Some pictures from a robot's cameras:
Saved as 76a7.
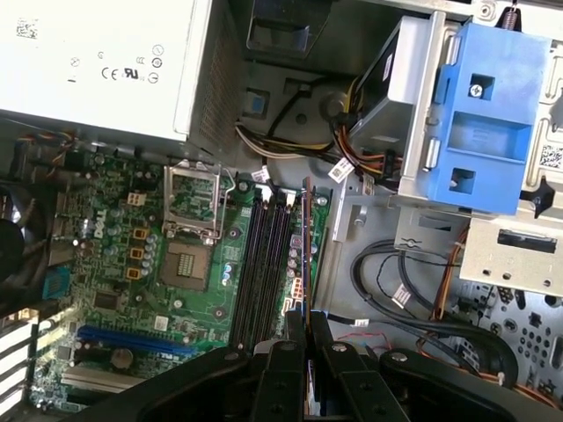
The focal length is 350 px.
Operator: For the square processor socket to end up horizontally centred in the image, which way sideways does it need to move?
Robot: Right
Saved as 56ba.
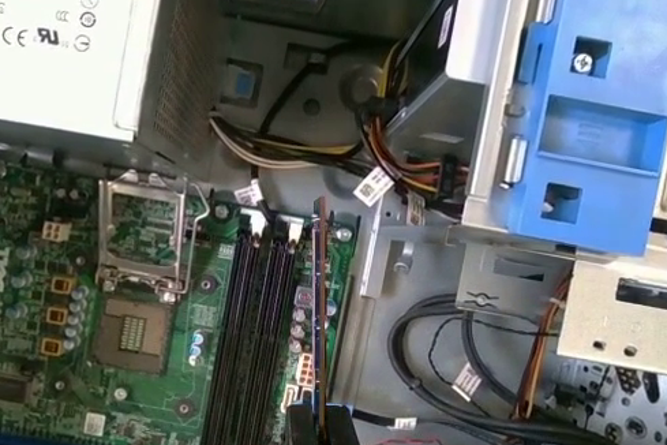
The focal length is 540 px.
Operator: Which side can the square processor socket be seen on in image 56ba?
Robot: Left
